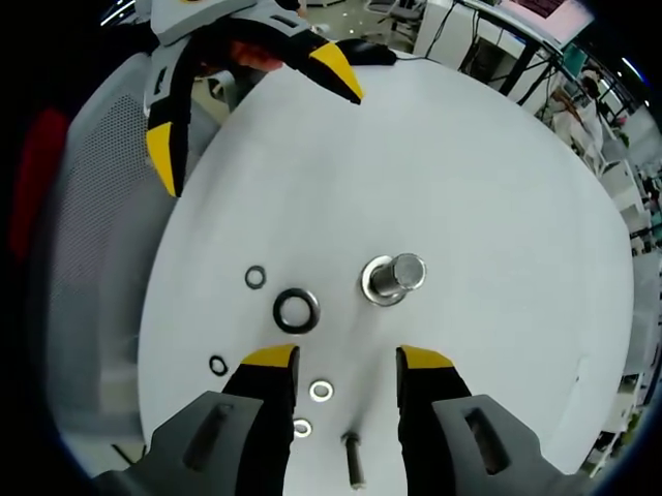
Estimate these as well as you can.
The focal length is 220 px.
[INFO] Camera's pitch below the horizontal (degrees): 75
